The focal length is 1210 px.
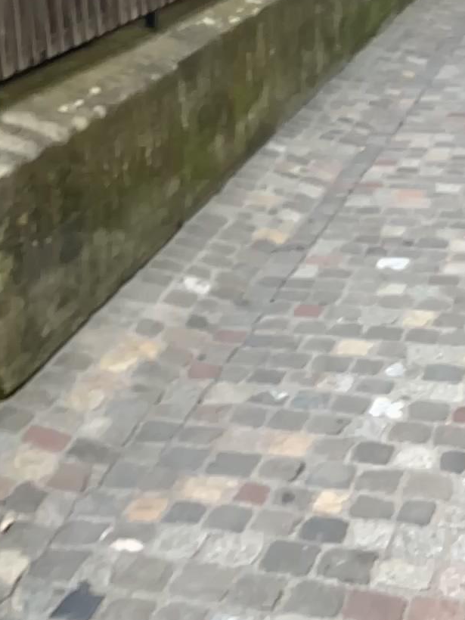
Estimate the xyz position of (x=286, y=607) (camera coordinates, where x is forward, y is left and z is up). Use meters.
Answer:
(2.25, -0.10, -0.53)

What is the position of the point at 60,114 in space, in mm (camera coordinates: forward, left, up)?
(3157, 448, 507)

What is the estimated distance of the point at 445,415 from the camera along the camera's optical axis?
284 centimetres

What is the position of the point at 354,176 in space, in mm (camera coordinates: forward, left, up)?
(4545, -460, 500)

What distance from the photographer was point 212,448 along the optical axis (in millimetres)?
2780

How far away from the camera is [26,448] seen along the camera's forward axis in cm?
278

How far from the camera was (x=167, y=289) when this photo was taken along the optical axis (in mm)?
3624

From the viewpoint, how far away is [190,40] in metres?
4.09

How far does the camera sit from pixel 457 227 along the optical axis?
398 centimetres

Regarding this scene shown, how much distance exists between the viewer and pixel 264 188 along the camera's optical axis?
4464mm

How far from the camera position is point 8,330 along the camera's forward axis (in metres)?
2.93

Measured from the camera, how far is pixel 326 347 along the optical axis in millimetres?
3216
